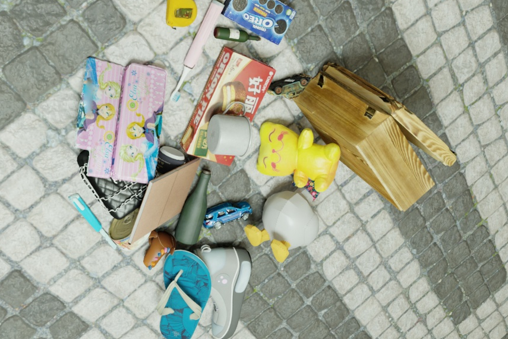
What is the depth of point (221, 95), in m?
1.129
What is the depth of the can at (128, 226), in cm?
116.1
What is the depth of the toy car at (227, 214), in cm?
126.5
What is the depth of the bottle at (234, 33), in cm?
112.8
